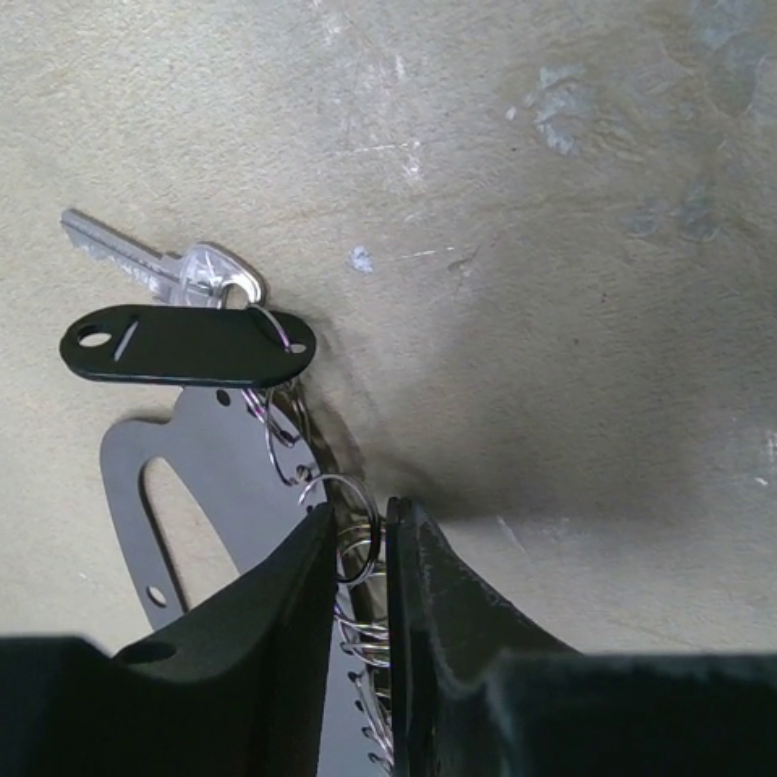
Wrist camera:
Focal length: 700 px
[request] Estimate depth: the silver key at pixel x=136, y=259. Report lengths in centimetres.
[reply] 15.1
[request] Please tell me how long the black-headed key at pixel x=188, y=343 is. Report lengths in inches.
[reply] 1.9
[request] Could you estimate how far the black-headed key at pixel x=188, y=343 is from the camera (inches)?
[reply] 5.2
